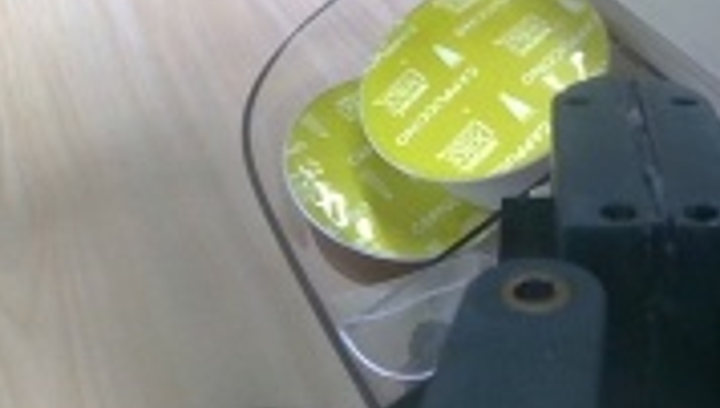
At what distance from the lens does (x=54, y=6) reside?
1.472ft

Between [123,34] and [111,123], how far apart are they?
0.058 meters

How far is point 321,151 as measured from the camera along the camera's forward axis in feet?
0.665

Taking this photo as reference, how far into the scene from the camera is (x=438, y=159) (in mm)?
170

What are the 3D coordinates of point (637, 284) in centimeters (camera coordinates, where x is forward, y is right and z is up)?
(8.1, 2.6, -0.8)

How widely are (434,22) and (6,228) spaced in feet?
0.745

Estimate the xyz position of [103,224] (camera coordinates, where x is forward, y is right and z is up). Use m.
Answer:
(0.348, -0.090, -0.006)

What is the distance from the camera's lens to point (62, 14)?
0.442 m

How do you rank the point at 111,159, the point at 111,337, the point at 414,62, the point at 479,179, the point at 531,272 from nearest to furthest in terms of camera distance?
the point at 531,272, the point at 479,179, the point at 414,62, the point at 111,337, the point at 111,159

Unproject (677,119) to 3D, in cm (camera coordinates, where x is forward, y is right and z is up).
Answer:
(10.5, 4.0, 1.0)

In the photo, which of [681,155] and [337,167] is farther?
[337,167]

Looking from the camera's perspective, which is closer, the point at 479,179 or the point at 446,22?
the point at 479,179

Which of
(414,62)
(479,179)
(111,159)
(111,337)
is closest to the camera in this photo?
(479,179)

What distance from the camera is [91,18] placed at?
43.5cm

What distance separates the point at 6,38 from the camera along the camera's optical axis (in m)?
0.441

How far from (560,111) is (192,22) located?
323 millimetres

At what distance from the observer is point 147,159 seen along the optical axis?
363 mm

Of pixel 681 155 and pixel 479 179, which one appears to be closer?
pixel 681 155

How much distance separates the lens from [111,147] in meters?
0.373

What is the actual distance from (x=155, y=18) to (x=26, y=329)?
0.520 feet

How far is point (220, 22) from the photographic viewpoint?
1.332 feet

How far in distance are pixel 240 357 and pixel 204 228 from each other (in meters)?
0.057
